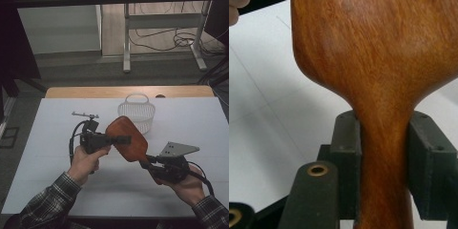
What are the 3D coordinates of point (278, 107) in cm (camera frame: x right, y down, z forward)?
(-7.4, -0.8, 29.3)

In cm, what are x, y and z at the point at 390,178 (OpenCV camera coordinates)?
(1.6, 2.2, 8.4)

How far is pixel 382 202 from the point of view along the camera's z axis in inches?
3.22

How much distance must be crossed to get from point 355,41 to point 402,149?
4.1 cm

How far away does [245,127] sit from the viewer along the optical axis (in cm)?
27.7

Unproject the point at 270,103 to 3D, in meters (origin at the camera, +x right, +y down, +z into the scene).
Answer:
(-0.085, -0.013, 0.299)

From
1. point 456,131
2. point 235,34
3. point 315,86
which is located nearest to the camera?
point 456,131

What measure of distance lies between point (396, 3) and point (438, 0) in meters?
0.014

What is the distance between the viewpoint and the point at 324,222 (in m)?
0.052

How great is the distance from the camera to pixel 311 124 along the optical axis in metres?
0.269

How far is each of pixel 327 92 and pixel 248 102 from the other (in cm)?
9.5

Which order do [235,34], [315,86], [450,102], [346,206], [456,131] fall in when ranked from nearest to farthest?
[346,206] → [456,131] → [450,102] → [315,86] → [235,34]

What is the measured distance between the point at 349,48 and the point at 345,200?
49 mm

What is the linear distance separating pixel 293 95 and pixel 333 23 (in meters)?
0.226

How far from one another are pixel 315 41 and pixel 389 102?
0.033 metres

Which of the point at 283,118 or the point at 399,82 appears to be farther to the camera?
the point at 283,118

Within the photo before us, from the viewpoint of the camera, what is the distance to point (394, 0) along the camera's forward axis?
82mm

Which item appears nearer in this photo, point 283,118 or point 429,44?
point 429,44

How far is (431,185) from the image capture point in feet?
0.241

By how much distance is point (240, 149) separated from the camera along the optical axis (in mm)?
257

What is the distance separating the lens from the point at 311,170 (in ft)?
0.230

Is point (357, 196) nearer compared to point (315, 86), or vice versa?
point (357, 196)

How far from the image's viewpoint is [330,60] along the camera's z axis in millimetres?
88
